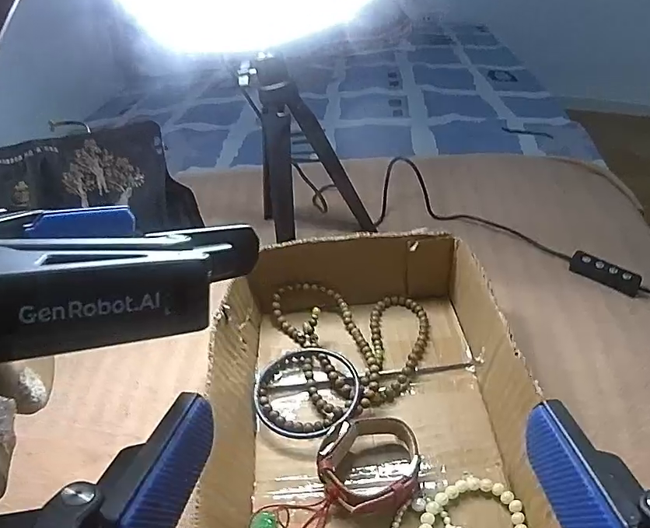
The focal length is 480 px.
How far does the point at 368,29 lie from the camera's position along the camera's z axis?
1.045 m

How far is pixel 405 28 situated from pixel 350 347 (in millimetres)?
950

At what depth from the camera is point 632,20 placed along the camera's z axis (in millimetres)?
1315

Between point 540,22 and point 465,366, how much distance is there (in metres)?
1.560

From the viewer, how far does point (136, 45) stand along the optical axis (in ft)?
3.513

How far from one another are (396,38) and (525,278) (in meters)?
0.873

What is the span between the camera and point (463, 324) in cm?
34.8

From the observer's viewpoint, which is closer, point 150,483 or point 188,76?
point 150,483

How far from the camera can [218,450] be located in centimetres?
24.6

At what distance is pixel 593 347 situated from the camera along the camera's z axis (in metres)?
0.326

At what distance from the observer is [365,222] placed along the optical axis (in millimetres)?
475

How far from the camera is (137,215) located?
0.415 meters

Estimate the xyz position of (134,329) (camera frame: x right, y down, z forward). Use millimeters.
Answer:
(-44, 15, 102)

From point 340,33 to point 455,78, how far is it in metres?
0.327

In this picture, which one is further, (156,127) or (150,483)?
(156,127)

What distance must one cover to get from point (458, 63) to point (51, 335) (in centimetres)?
109.8

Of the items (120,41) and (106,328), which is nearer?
(106,328)

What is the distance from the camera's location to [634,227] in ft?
1.468

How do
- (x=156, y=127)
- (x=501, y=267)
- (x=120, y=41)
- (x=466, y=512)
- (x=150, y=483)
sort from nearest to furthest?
(x=150, y=483), (x=466, y=512), (x=156, y=127), (x=501, y=267), (x=120, y=41)

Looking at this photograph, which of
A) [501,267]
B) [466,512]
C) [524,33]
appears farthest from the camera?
[524,33]

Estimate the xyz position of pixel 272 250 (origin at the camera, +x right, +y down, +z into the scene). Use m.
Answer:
(-0.040, -0.010, 0.361)

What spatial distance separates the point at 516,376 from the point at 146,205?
1.098 feet

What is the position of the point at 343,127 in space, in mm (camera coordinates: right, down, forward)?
(27, -212, 724)
